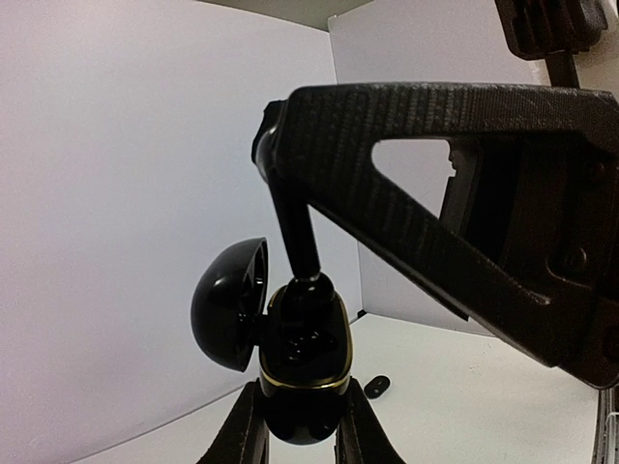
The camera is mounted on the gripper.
sensor-to-spot at [486, 20] distance: 60.5 cm
the spot at [90, 393] vs the spot at [177, 330] closest: the spot at [90, 393]
the spot at [480, 91] camera distance: 5.0 cm
spatial distance the spot at [486, 20] to the spot at [497, 65]: 12.0 cm
3D distance between the spot at [492, 393] and the spot at [90, 393]: 77.4 cm
the spot at [142, 392] distance from the spot at [177, 330]: 15.5 cm
depth of the spot at [497, 65]: 62.3 cm
